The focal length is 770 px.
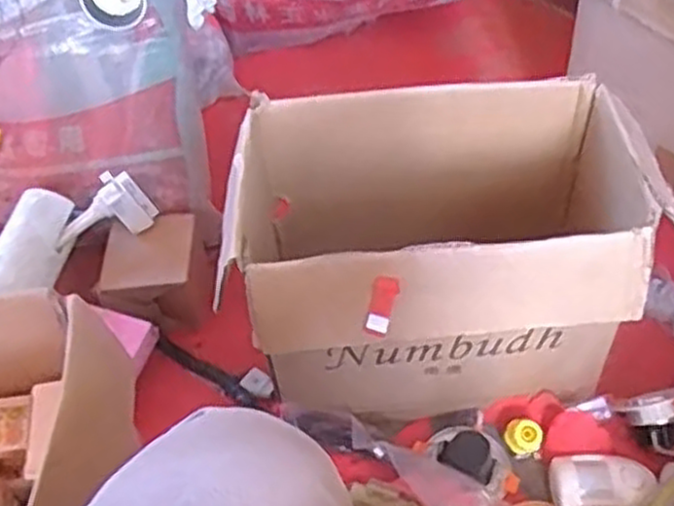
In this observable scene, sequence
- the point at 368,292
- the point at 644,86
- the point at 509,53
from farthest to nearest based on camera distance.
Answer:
the point at 509,53
the point at 644,86
the point at 368,292

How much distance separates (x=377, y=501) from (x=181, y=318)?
34.9 cm

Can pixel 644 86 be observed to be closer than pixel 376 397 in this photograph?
No

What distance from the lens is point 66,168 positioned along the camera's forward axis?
98.2 cm

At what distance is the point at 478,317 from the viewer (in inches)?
27.14

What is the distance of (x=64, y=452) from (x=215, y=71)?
85.5cm

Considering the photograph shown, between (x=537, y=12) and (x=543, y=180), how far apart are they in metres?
0.618

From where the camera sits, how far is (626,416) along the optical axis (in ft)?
2.753

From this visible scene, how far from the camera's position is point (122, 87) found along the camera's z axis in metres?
0.997

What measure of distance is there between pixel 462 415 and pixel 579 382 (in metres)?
0.136

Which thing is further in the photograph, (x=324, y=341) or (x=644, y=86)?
(x=644, y=86)

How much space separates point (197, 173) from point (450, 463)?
1.592 feet

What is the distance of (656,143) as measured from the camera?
969 mm

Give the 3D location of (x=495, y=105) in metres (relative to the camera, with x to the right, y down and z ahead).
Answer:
(0.164, -0.152, 0.793)

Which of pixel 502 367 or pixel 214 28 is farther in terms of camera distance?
pixel 214 28

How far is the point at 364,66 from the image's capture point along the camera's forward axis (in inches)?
56.89

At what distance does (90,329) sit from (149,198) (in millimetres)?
428

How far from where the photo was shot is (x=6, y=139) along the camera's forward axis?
979 millimetres

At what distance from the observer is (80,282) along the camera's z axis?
0.984 meters

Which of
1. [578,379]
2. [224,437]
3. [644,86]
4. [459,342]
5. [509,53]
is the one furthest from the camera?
[509,53]

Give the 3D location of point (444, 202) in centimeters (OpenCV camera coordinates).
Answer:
(12.8, -5.9, 91.1)

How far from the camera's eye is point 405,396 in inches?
33.03

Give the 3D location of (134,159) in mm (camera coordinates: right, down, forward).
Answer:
(-251, -116, 970)
